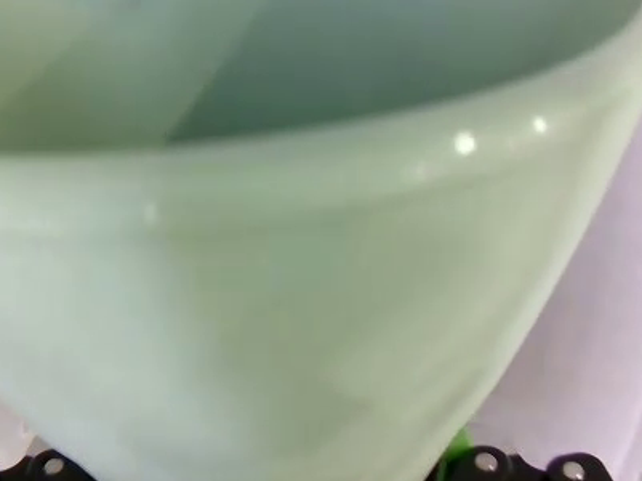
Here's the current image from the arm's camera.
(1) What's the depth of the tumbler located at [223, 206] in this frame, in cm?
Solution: About 5.3cm.
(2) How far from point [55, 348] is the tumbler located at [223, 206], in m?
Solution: Around 0.026m.
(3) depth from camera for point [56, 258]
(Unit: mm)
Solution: 54mm from the camera.
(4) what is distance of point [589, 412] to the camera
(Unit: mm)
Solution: Maybe 190mm.
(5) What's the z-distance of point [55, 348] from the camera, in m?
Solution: 0.059m, roughly.
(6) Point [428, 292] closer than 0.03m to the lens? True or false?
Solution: false
